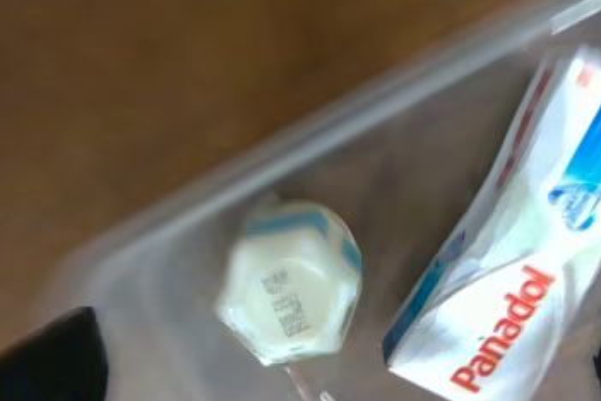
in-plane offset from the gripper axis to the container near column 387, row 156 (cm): 1.2 to the right, 2.7 down
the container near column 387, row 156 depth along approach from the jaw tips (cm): 11.7
